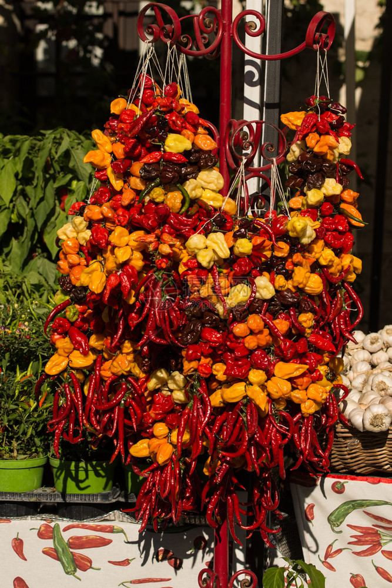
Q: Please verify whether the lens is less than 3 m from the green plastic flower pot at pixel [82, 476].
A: yes
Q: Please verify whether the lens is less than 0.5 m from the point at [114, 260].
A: no
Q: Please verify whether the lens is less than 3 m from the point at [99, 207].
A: yes
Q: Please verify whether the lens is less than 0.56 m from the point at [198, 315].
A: no
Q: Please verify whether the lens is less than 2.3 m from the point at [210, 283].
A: yes
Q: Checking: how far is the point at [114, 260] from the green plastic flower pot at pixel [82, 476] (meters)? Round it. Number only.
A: 0.5
